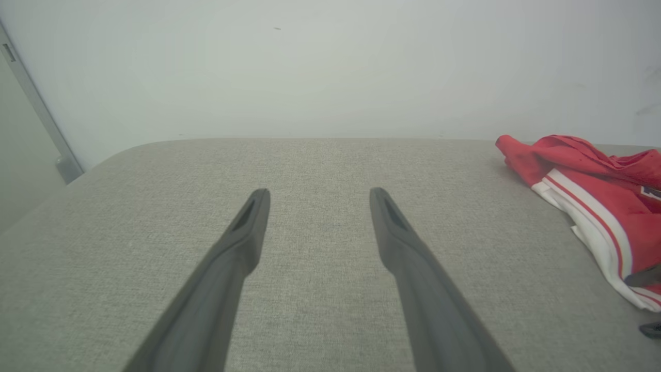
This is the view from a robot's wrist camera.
**If you stretched a string from the plain white wall at (331, 66) straight to the point at (82, 206), how long would it be (millimeters)?**
477 mm

**How far is the point at (68, 108) from the point at (207, 239) (millimeters)?**
707 mm

**If you measured straight from the point at (372, 111) to the point at (200, 325) with a ruler, what would you get (millimeters)?**
584 mm

**distance from camera to the plain white wall at (331, 66) (millimeters)?**
542 mm

**distance from camera to the point at (207, 239) (millimeters)?**
244 mm

**Of the point at (496, 227) and the point at (200, 325), which lies nearer to the camera?**
the point at (200, 325)

**Which of the point at (372, 111) and the point at (305, 354) is at the greater distance from the camera?**
the point at (372, 111)

**How far apart are the point at (496, 227) and the point at (305, 354) in real space, point to point (millimeters)?**
212 mm

